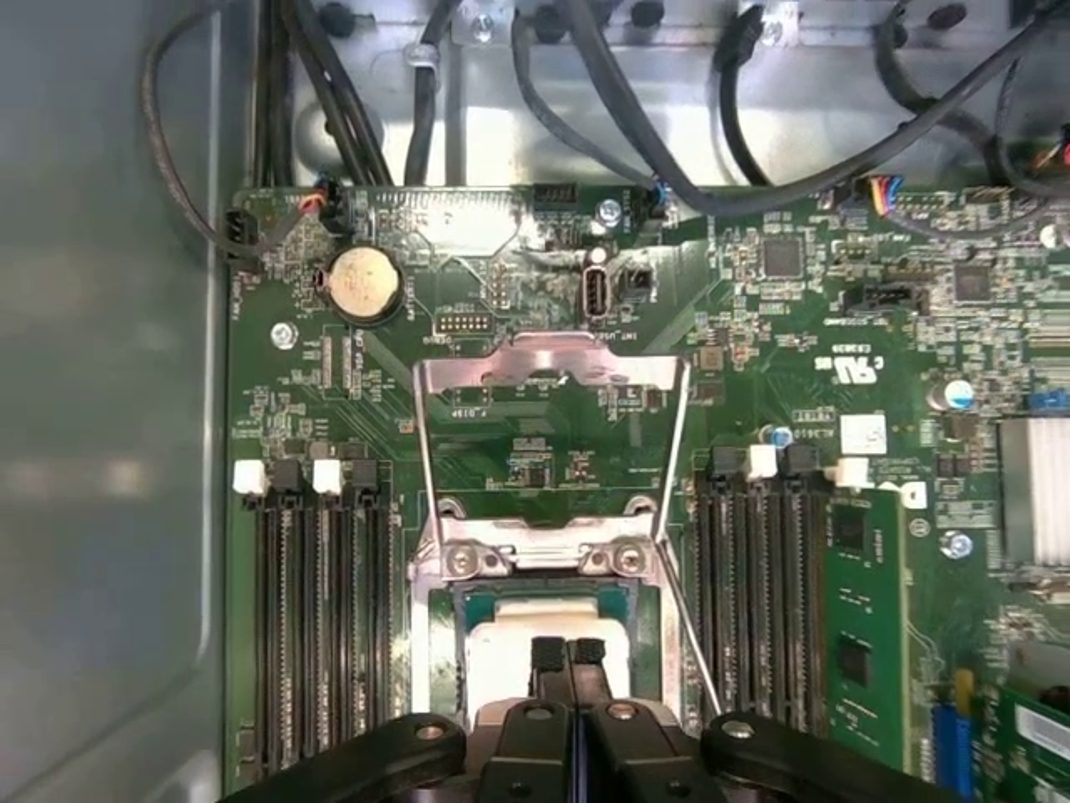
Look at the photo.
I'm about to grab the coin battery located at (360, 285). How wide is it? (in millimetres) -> Around 22 millimetres
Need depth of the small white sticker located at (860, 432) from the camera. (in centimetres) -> Around 19.4 centimetres
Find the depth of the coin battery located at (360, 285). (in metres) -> Around 0.186 metres
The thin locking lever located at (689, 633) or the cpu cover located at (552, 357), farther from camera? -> The thin locking lever
